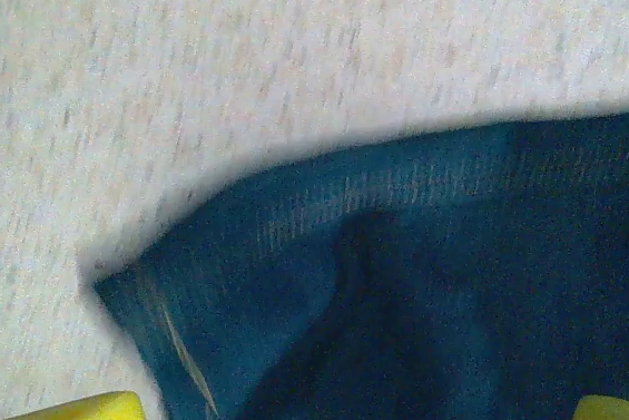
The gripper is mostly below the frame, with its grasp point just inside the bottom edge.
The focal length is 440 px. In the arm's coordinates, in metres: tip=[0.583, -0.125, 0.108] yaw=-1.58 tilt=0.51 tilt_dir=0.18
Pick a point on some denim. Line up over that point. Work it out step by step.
Denim: pixel (373, 332)
Going straight down, the gripper lands at: (378, 349)
Gap right in the image ≈ -0.002 m
Gap up in the image ≈ 0.006 m
Image right, in the arm's axes = (cos(yaw), sin(yaw)) = (cos(-1.58), sin(-1.58)) = (-0.009, -1.000)
Image up, in the arm's axes = (-sin(yaw), cos(yaw)) = (1.000, -0.009)
Move = gap right × image right + gap up × image up = -0.002 × (-0.009, -1.000) + 0.006 × (1.000, -0.009) = (0.006, 0.002) m
Target = tip + move = (0.583, -0.125) + (0.006, 0.002) = (0.589, -0.123) m
Length of the move = √(0.006² + 0.002²) = 0.006 m
Lined up before moving (within 0.02 m)? 0.006 < 0.02, so yes
